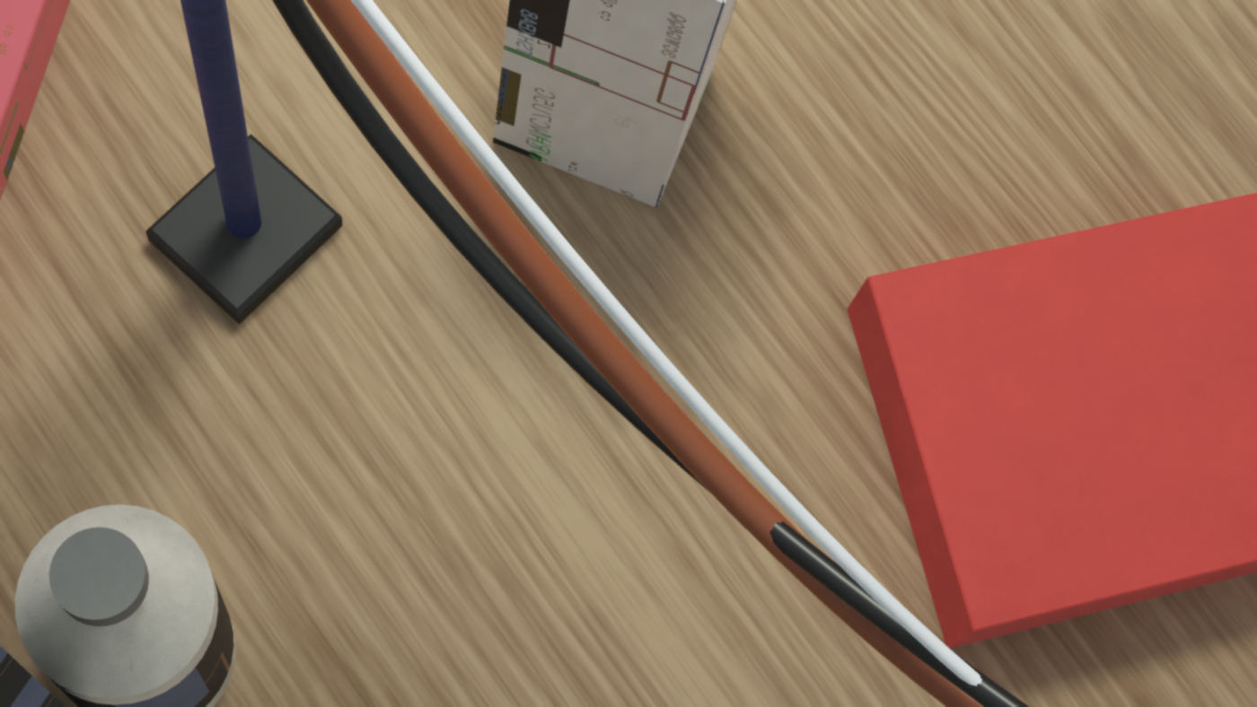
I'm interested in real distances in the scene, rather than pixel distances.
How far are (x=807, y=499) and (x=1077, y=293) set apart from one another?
137 millimetres

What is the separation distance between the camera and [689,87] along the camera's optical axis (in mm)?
810

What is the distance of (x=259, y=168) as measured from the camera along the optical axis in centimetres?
90.0

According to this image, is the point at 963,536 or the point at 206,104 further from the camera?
the point at 963,536

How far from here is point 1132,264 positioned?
35.27 inches

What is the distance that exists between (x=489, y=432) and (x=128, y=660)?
0.688 ft

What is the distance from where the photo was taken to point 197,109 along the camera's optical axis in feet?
3.018

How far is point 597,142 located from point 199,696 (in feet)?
0.880

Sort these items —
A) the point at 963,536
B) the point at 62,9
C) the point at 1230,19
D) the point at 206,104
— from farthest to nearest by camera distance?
the point at 1230,19
the point at 62,9
the point at 963,536
the point at 206,104

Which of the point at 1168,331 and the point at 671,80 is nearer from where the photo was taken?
the point at 671,80

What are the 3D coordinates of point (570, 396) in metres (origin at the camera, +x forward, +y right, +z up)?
(0.901, -0.024, -0.017)

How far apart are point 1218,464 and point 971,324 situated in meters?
0.112

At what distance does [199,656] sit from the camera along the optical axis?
29.73 inches

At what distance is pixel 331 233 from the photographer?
0.905m

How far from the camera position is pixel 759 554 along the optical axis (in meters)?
0.890

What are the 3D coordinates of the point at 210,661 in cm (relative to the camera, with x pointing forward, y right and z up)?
(78.3, -14.9, -11.0)

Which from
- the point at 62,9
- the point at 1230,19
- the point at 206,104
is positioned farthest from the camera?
the point at 1230,19

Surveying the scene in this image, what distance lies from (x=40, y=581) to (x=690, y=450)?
0.228 metres

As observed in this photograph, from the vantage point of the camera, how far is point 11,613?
853mm

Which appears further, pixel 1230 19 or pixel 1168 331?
pixel 1230 19

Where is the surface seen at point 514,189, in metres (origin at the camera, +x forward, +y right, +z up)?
(0.612, -0.032, 0.046)

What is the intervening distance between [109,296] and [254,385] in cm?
7.0

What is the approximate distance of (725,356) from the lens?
913mm
